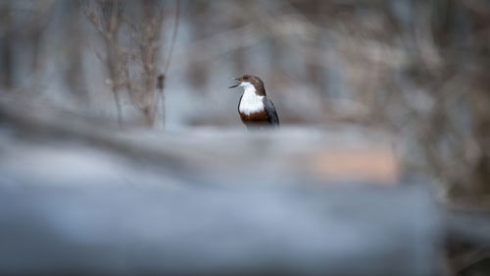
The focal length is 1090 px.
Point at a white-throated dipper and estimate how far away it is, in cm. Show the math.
Position in the image: (255, 103)
Edge pixels: (242, 76), (266, 125)
Apparent span = sqrt((266 - 242)^2 + (125 - 76)^2) = 55 px
True span ≈ 10.5 cm
Distance from the camera = focal length * true span / apparent span = 1090 * 10.5 / 55 = 208.1 cm
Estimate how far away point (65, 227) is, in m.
1.894
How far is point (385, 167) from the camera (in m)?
1.953
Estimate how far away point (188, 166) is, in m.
1.967
